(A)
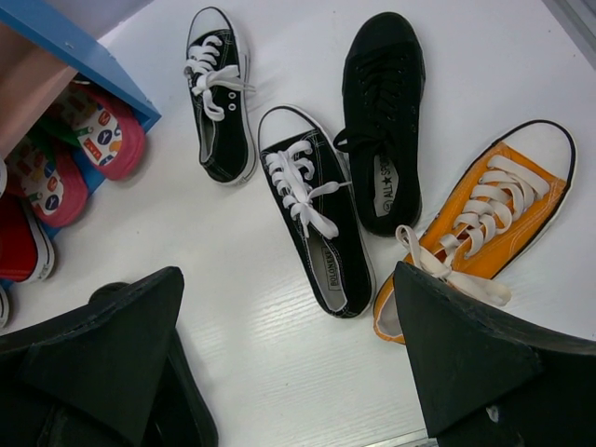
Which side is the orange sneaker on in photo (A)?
right
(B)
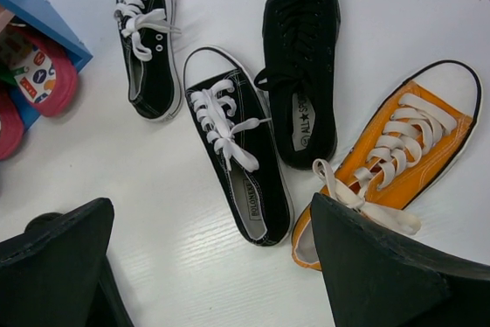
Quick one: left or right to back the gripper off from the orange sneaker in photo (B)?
left
